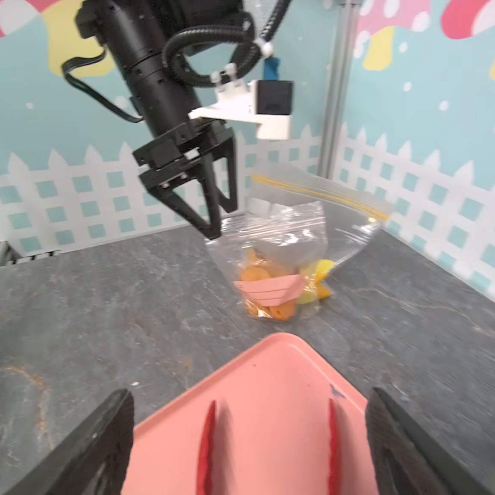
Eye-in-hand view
distance from fingertips to the pink tray at (272, 390): 0.238 metres
